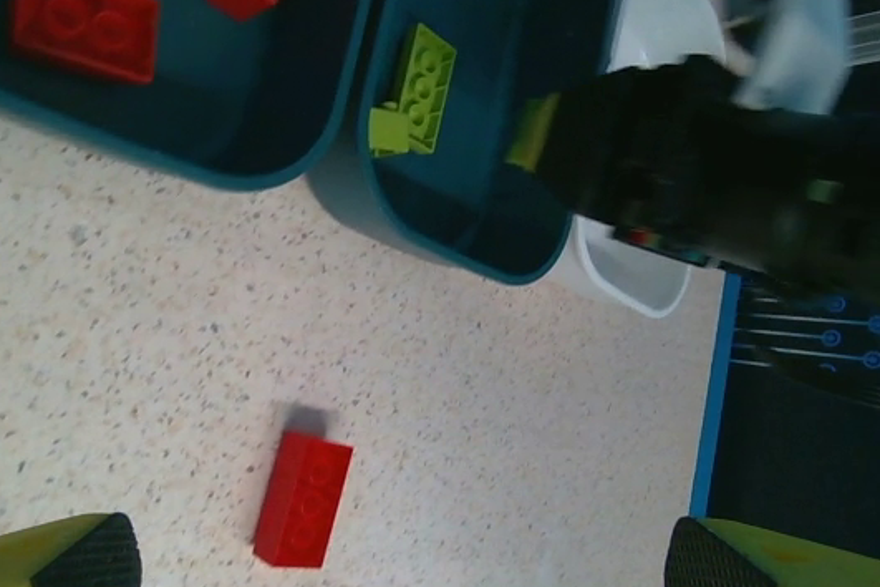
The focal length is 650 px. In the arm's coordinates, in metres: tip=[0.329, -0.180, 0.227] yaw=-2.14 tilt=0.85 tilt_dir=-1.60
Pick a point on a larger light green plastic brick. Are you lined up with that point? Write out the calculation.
Larger light green plastic brick: at (428, 60)
Spot straight below the gripper: (17, 370)
Offset right in the image ≈ 0.210 m
Offset up in the image ≈ 0.157 m
Image right, in the arm's axes = (cos(yaw), sin(yaw)) = (cos(-2.14), sin(-2.14)) = (-0.539, -0.842)
Image up, in the arm's axes = (-sin(yaw), cos(yaw)) = (0.842, -0.539)
Move = offset right · image right + offset up · image up = 0.210 · (-0.539, -0.842) + 0.157 · (0.842, -0.539) = (0.019, -0.261) m
New position = tip + move = (0.329, -0.180) + (0.019, -0.261) = (0.348, -0.441) m
Distance to move = √(0.019² + (-0.261)²) = 0.262 m
Lined up (within 0.02 m)? 0.262 ≥ 0.02, so no
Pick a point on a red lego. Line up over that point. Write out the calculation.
Red lego: at (310, 471)
Spot straight below the gripper: (17, 370)
Offset right in the image ≈ 0.123 m
Offset up in the image ≈ -0.062 m
Image right, in the arm's axes = (cos(yaw), sin(yaw)) = (cos(-2.14), sin(-2.14)) = (-0.539, -0.842)
Image up, in the arm's axes = (-sin(yaw), cos(yaw)) = (0.842, -0.539)
Move = offset right · image right + offset up · image up = 0.123 · (-0.539, -0.842) + (-0.062) · (0.842, -0.539) = (-0.119, -0.070) m
New position = tip + move = (0.329, -0.180) + (-0.119, -0.070) = (0.210, -0.250) m
Distance to move = √((-0.119)² + (-0.070)²) = 0.138 m
Lined up already (within 0.02 m)? 0.138 ≥ 0.02, so no
